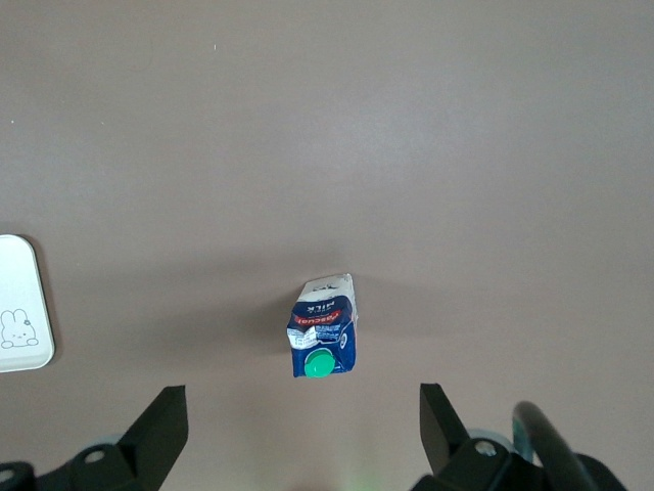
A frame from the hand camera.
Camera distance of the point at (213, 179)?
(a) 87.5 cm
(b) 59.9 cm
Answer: b
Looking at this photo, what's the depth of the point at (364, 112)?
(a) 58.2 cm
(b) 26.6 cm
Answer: a
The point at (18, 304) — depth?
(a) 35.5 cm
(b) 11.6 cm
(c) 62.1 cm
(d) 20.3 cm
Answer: c
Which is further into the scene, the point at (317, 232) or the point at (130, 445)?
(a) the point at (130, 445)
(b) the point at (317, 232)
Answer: b
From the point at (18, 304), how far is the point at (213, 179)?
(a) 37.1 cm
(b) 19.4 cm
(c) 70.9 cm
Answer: a
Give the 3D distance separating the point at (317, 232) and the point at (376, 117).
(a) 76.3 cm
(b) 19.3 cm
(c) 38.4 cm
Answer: b
